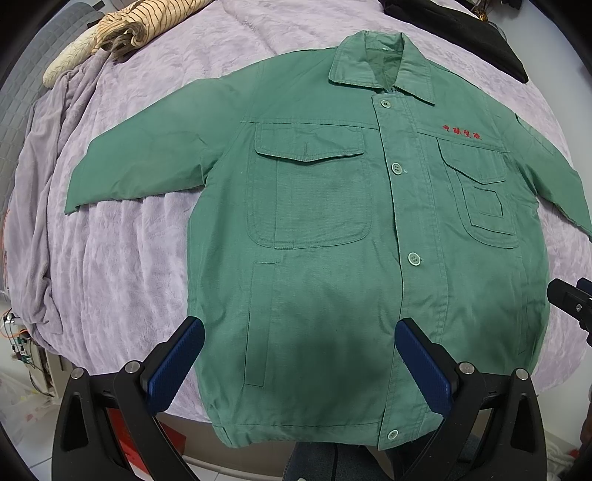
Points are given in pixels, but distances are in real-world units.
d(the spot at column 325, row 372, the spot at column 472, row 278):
19cm.
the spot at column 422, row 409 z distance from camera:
18cm.
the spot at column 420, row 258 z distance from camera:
21cm.
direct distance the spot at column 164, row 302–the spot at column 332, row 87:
36cm.
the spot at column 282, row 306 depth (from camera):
22cm.
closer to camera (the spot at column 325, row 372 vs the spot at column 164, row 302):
The spot at column 325, row 372.
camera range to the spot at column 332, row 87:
26cm.
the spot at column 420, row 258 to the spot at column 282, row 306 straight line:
15cm.
